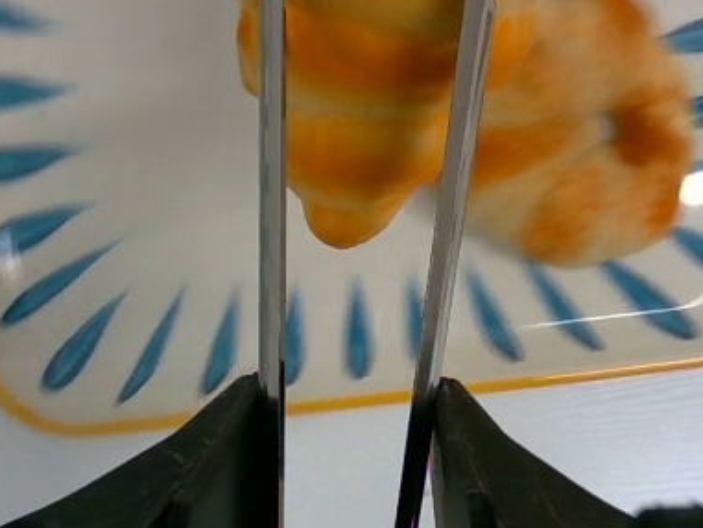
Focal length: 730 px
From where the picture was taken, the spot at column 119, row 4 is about 30.5 centimetres away.
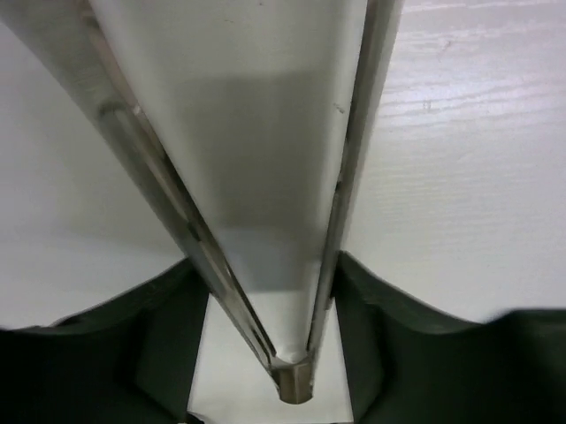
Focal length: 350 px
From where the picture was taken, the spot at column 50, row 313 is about 17.9 centimetres away.
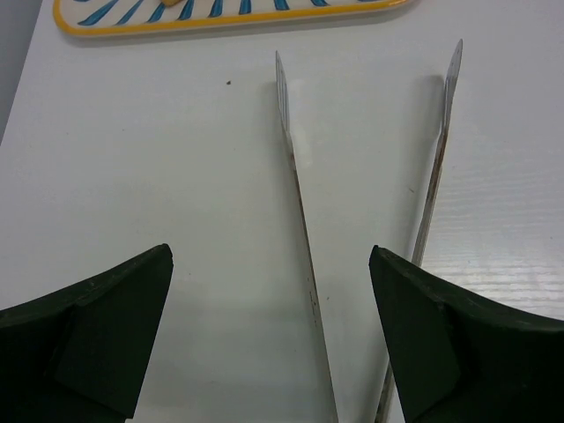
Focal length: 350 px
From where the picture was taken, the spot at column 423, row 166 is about 23.7 centimetres away.
